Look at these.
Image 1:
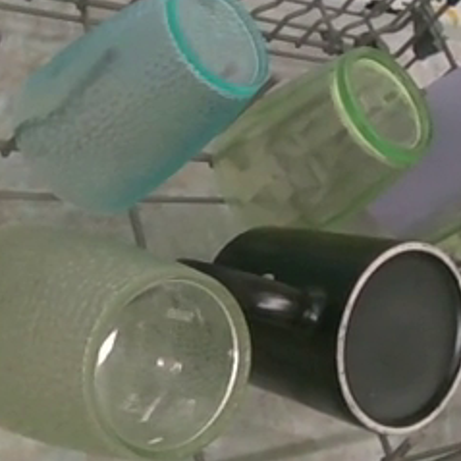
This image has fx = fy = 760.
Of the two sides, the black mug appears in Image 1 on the right.
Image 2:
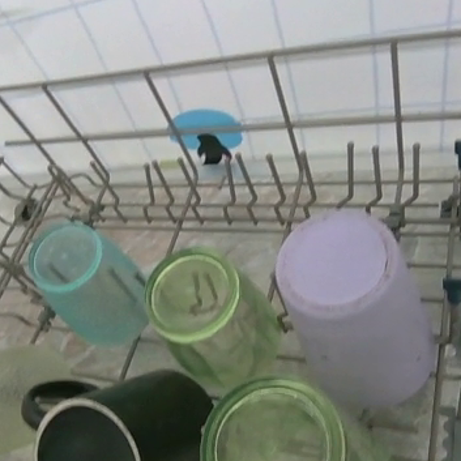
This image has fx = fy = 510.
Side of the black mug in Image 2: left.
